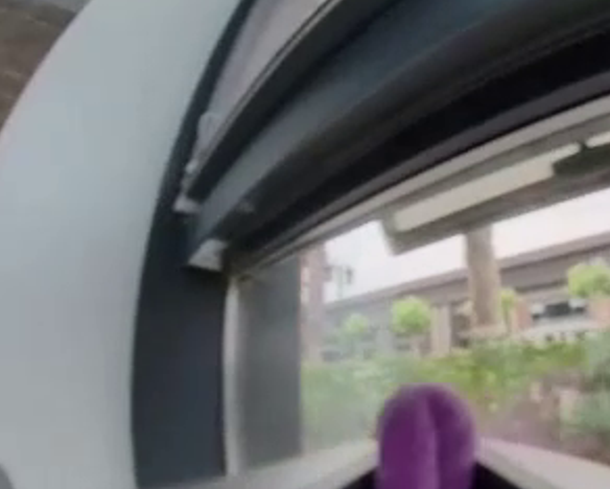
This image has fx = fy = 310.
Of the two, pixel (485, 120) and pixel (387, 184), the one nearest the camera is pixel (485, 120).
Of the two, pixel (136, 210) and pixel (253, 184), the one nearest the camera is pixel (253, 184).
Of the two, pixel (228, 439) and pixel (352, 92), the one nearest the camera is pixel (352, 92).
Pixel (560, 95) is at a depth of 11.1 cm.
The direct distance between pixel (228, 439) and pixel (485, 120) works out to 44.3 cm.
